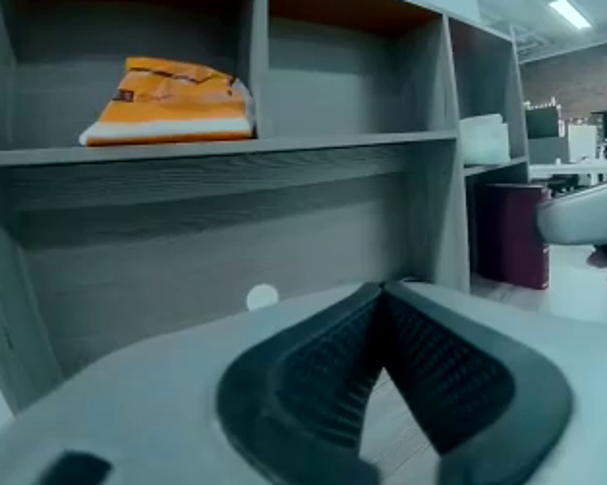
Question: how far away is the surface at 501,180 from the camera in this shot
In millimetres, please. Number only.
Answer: 554

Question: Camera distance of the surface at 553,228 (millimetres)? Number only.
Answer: 119

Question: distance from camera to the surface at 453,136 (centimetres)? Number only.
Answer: 39.3

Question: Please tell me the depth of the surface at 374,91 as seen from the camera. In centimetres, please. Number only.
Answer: 46.6

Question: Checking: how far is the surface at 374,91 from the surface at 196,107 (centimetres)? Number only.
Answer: 34.3

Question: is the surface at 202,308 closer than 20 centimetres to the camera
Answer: no

